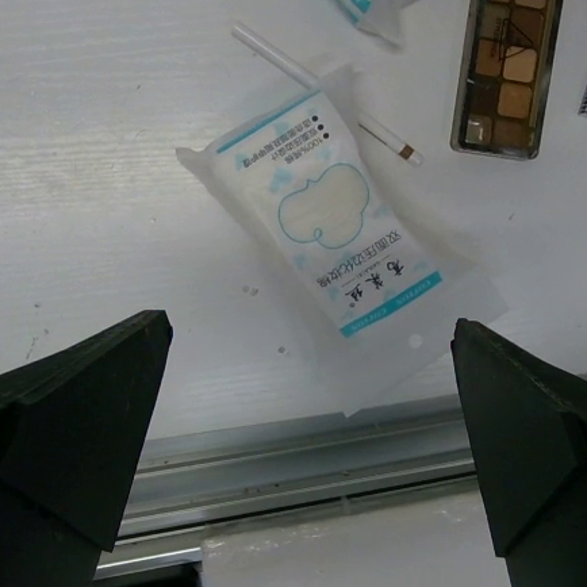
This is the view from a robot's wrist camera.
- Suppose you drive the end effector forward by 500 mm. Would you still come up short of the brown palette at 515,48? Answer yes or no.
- no
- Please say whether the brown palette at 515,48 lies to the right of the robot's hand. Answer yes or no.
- yes
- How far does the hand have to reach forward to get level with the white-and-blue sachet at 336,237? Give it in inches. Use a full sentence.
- Along where the gripper points, the separation between its tips and the white-and-blue sachet at 336,237 is 3.8 in.
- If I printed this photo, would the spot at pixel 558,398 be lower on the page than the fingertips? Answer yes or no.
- Yes.
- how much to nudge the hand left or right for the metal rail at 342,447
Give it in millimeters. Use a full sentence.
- I need to move sideways to line up with the metal rail at 342,447, and the move is 15 mm right.
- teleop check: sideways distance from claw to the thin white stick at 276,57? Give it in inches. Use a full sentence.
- The left-right offset of the thin white stick at 276,57 with respect to the end effector is 0.9 in left.
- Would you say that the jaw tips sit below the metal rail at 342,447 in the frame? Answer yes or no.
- No.
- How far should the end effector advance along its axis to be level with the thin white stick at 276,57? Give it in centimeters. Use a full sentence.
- The remaining forward travel before the fingers are even with the thin white stick at 276,57 is 19.0 cm.
